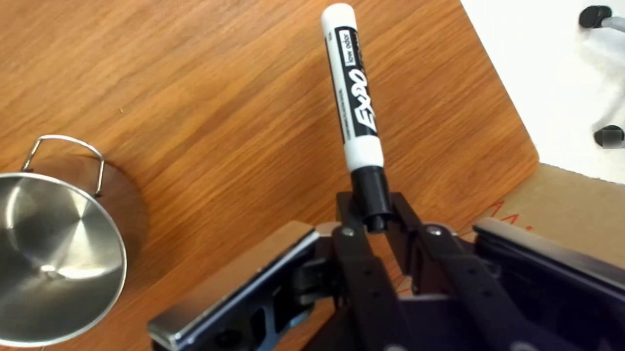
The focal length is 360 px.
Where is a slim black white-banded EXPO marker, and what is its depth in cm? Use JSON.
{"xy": [357, 115], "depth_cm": 17.2}
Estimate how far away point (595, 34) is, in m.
1.060
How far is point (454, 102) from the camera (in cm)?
28.8
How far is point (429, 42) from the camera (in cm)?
27.3
